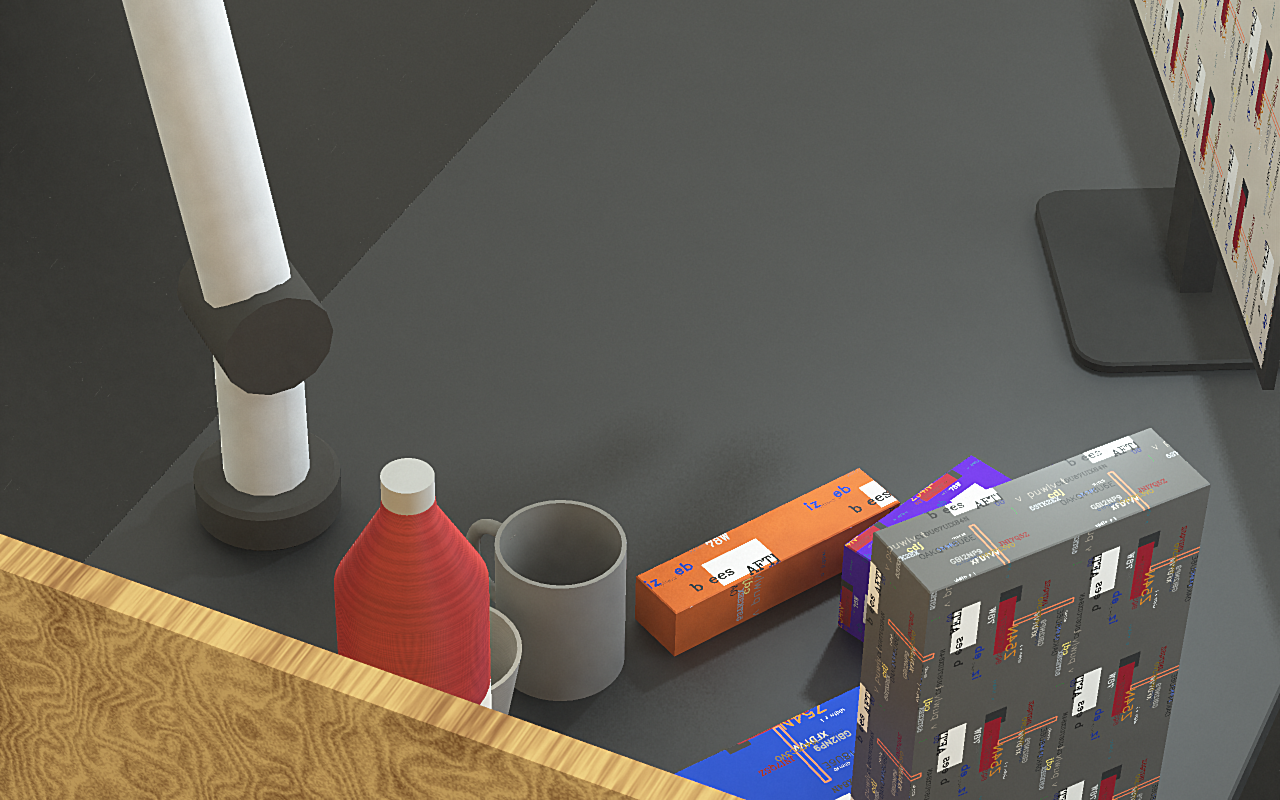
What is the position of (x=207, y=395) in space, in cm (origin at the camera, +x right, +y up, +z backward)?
(-47.7, 0.5, -348.3)

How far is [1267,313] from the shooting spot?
2086mm

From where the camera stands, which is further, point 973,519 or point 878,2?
point 878,2

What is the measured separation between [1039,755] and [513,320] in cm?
65.7

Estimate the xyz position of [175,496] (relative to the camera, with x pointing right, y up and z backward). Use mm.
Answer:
(-323, -67, -2195)

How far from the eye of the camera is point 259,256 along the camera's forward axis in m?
2.02

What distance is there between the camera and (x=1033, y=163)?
8.278ft

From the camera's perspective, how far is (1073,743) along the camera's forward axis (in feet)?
6.11

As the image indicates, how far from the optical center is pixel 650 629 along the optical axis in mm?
2094

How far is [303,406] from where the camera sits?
6.979ft

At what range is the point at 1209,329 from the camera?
2.34 m

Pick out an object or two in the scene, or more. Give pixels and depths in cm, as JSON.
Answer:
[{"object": "mug", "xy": [561, 617], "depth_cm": 200.0}]

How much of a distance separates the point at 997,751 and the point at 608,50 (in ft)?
3.21

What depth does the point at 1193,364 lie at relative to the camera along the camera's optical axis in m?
2.32

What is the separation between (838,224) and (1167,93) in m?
0.28

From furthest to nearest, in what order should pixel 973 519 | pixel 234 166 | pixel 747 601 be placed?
pixel 747 601, pixel 234 166, pixel 973 519

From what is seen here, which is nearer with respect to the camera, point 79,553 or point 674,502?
point 674,502

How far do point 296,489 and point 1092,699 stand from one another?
0.59 metres
